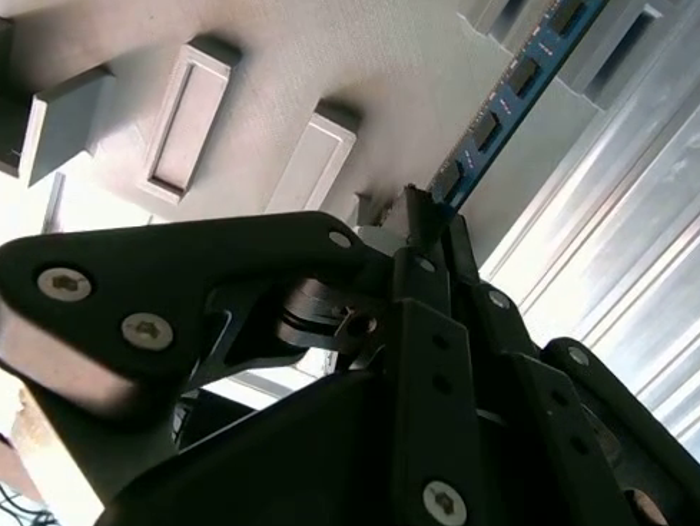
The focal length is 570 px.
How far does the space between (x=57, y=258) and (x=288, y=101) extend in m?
0.14

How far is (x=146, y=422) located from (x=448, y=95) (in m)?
0.16

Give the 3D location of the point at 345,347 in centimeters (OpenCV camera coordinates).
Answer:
(-0.1, 1.8, 11.9)

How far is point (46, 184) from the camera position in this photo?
0.790ft

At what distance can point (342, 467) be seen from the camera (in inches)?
2.88

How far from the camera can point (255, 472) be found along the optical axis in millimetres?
68

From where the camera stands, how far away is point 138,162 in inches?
8.87

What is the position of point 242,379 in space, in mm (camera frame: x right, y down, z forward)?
(-54, 59, 290)

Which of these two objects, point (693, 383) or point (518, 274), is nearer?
point (518, 274)

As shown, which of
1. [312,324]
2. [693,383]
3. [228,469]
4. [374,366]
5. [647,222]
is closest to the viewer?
[228,469]

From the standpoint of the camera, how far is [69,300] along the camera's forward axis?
0.08m

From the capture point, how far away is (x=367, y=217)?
0.735ft

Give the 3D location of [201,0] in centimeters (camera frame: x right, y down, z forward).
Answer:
(-4.9, -8.7, 19.2)

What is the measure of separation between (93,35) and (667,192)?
22.2cm

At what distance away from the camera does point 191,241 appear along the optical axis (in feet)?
0.32

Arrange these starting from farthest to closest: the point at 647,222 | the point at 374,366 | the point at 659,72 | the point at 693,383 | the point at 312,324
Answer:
the point at 693,383
the point at 647,222
the point at 659,72
the point at 312,324
the point at 374,366

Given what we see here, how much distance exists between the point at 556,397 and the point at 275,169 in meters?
0.15

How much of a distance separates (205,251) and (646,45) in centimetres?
14.7

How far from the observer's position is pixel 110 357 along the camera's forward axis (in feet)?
0.24

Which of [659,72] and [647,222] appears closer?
[659,72]

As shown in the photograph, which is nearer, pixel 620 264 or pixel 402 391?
pixel 402 391

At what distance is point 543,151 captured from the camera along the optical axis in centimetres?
20.8

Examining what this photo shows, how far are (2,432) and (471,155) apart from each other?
0.409ft
